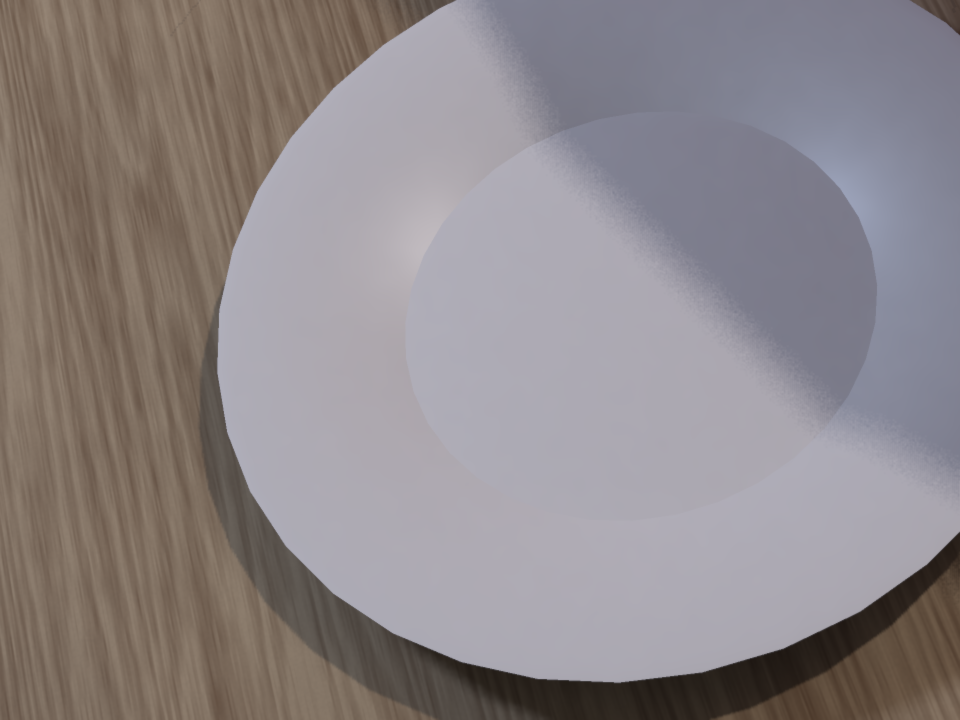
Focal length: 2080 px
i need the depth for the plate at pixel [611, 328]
0.439 m from the camera.
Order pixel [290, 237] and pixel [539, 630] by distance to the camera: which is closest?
Pixel [539, 630], by the look of it.
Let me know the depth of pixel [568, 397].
Maybe 0.433 m.
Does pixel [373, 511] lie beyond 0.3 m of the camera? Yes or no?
yes
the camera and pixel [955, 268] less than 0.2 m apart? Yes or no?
no
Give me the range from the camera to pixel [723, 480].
Depth: 0.415 m.
